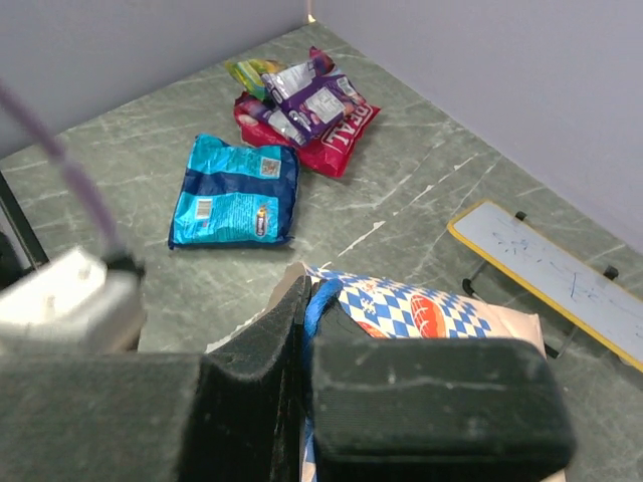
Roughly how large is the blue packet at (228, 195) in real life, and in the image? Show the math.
Actual size ≈ 16.4 cm
Edge pixels: (181, 190), (294, 204)
Size in pixels = √((294 - 181)² + (204 - 190)²) = 114 px
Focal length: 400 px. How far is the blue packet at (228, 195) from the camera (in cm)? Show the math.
Depth = focal length · actual size / size in pixels = 400 · 16.4 / 114 = 57.5 cm
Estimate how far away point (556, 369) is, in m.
0.515
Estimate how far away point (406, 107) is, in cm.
76.7
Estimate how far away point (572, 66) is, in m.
0.551
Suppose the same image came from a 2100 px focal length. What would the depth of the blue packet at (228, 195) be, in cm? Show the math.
Depth = focal length · actual size / size in pixels = 2100 · 16.4 / 114 = 302.1 cm
